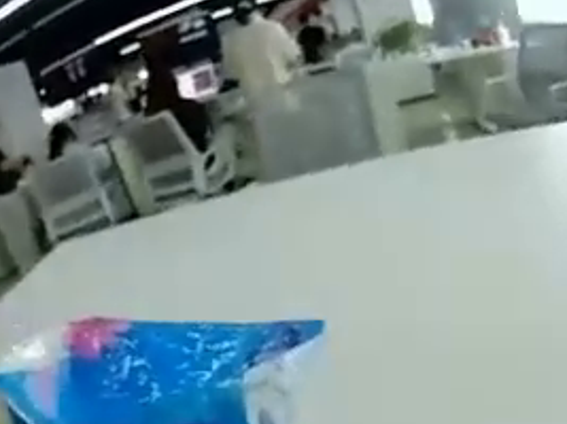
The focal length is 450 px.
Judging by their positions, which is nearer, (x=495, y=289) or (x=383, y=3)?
(x=495, y=289)

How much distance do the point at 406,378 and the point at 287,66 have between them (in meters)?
2.524

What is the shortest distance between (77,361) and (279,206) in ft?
2.294

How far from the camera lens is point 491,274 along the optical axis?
0.450m

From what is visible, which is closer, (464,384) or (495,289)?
(464,384)

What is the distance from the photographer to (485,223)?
56.2 cm

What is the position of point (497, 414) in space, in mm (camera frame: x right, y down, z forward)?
(162, 146, 282)

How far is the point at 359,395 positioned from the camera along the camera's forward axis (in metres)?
0.350

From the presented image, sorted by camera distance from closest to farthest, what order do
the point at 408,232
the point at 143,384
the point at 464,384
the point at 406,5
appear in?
the point at 143,384 → the point at 464,384 → the point at 408,232 → the point at 406,5

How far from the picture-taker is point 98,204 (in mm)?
2853

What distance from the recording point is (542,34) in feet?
7.701

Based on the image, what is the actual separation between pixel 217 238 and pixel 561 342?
0.594 metres

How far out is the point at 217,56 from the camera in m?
3.249

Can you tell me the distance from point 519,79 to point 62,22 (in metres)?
5.172

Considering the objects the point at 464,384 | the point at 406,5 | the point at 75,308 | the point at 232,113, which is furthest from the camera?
the point at 406,5

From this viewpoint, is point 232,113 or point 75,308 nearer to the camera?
point 75,308

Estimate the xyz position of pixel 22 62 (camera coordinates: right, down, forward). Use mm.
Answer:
(-3385, -2097, 4985)

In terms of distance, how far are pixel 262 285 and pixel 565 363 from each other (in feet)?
1.261

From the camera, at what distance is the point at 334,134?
5.086ft

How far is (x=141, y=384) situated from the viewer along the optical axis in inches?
5.41

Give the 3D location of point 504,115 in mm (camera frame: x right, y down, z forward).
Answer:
(1440, -672, 2660)

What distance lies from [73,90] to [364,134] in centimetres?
272.1

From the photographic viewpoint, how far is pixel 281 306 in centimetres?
51.9
